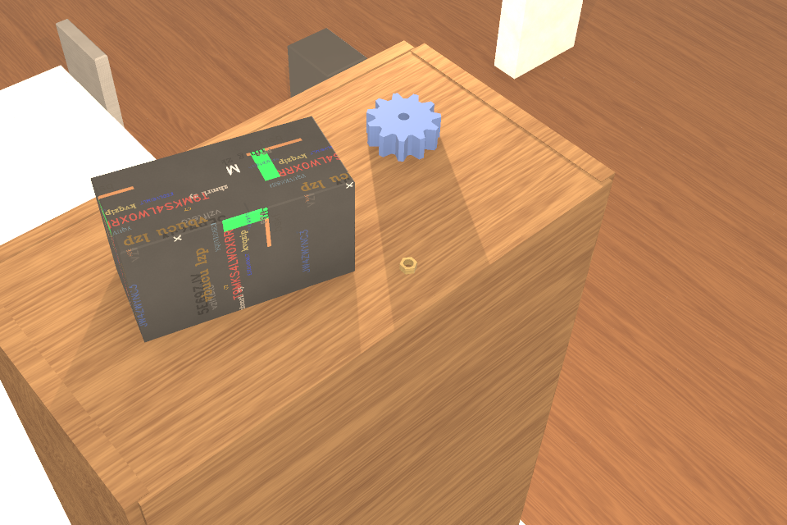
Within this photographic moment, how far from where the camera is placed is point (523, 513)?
211.9 cm

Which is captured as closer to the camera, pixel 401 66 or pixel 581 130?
pixel 401 66

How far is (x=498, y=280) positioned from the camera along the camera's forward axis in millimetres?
624

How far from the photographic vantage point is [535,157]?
2.196 ft

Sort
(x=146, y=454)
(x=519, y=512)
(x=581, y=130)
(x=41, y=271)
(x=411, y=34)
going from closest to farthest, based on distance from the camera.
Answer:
(x=146, y=454) → (x=41, y=271) → (x=519, y=512) → (x=581, y=130) → (x=411, y=34)

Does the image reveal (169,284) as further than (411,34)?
No

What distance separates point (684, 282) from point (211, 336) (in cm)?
221.7

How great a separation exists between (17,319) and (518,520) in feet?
2.090

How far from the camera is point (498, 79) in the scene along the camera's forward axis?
3.154m

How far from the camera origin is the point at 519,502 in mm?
989

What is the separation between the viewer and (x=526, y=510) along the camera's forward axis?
6.969ft

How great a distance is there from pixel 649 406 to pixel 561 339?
1.639 meters

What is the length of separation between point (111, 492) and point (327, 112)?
1.055 ft

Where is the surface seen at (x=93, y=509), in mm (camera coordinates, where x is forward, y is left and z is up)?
(598, 188, -154)

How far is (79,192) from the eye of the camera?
57.71 inches

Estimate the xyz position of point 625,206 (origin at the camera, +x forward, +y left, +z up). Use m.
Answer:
(2.775, -0.676, 0.163)

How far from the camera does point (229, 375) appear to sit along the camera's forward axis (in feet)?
1.772
